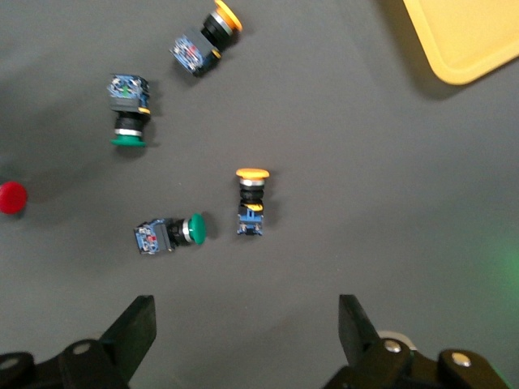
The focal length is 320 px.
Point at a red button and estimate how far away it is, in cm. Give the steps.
Location: (13, 194)
Edge pixels: (13, 181), (13, 213)
Span in pixels = 213 - 181 = 32 px
Physical span ≈ 3.8 cm
Depth = focal length * physical span / span in pixels = 320 * 3.8 / 32 = 38.0 cm
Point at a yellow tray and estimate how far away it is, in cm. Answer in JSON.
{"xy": [469, 36], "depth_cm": 36.3}
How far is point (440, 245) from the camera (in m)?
0.42
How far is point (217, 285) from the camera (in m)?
0.42
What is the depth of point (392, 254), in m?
0.42
